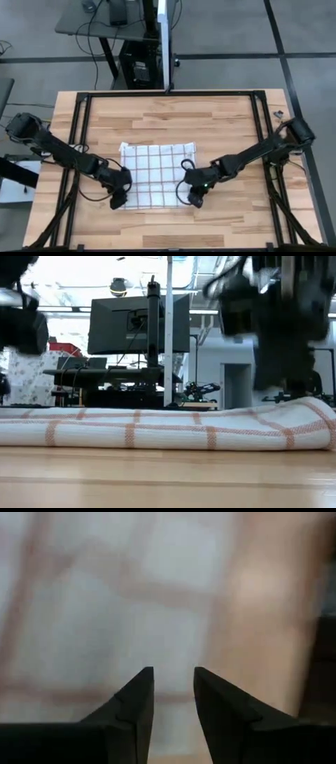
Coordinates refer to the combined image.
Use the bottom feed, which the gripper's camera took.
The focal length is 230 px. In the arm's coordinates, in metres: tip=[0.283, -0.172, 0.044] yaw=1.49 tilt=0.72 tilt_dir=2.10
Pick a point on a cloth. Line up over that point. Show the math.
Cloth: pixel (70, 604)
Going straight down, the gripper lands at: (127, 671)
Gap right in the picture: about -0.037 m
Gap up in the picture: about 0.040 m
Picture right, in the arm's axes = (cos(yaw), sin(yaw)) = (cos(1.49), sin(1.49)) = (0.081, 0.997)
Picture up, in the arm's axes = (-sin(yaw), cos(yaw)) = (-0.997, 0.081)
Move = gap right * picture right + gap up * picture up = -0.037 * (0.081, 0.997) + 0.040 * (-0.997, 0.081) = (-0.043, -0.034) m
Goal = tip + move = (0.283, -0.172) + (-0.043, -0.034) = (0.240, -0.206) m
Length of the move = sqrt((-0.043)^2 + (-0.034)^2) = 0.055 m
Lined up before the move (within 0.02 m)? 0.055 >= 0.02, so no
